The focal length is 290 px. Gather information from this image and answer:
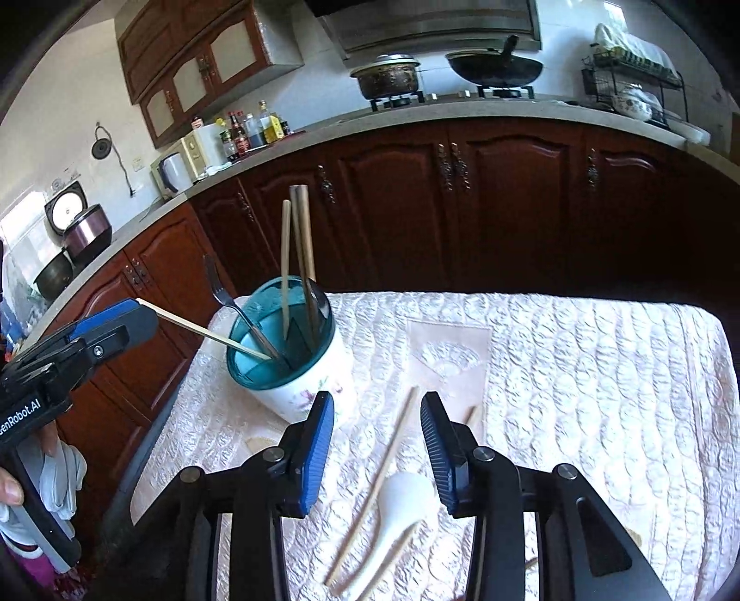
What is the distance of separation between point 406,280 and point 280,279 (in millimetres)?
827

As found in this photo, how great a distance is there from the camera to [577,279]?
2.632 feet

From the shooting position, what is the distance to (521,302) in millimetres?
306

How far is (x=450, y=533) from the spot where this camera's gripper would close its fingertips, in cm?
17.3

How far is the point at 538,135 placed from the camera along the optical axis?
0.547 meters

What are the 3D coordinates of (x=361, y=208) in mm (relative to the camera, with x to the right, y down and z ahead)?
(-38, -409, 911)

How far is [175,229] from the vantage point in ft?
3.456

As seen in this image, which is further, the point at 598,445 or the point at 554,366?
the point at 554,366

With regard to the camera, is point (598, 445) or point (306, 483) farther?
point (598, 445)

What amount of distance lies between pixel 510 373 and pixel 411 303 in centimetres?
14.7

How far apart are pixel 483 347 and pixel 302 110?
5.006ft

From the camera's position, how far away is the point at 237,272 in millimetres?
1360

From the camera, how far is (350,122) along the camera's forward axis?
2.244 ft

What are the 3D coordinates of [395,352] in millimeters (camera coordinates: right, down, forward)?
(28, 29, 351)

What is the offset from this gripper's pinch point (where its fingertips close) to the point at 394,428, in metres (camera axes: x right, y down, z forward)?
(0.023, 0.071, 0.165)

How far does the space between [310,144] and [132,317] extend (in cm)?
89.1

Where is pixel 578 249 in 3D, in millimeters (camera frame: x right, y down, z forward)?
(674, -258, 733)

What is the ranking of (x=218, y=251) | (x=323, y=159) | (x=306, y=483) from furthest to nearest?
(x=218, y=251)
(x=323, y=159)
(x=306, y=483)

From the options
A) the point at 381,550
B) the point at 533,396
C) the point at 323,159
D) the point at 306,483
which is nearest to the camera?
the point at 306,483

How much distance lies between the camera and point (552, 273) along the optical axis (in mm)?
833

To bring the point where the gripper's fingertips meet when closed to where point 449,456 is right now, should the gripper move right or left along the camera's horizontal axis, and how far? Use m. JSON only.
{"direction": "right", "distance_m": 0.022}

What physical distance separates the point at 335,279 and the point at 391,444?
3.238 feet

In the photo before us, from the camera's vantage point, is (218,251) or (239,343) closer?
(239,343)

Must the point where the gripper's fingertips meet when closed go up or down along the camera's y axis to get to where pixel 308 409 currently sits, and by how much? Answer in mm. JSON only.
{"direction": "down", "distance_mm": 42}

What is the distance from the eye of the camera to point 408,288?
110.4cm

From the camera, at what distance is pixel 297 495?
0.067 m
